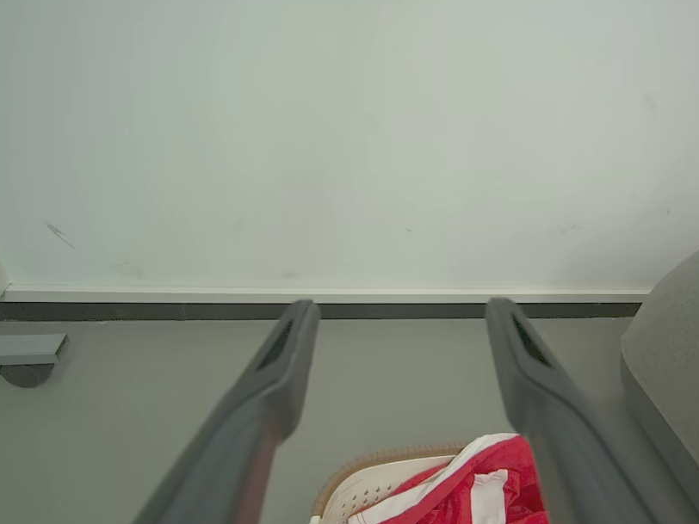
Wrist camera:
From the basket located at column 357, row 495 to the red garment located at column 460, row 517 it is 0.11 metres.
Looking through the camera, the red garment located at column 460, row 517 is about 0.42 metres away.
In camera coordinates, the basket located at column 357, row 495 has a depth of 0.43 metres.
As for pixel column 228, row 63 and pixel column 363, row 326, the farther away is pixel column 363, row 326.
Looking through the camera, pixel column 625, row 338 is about 0.62 metres away.
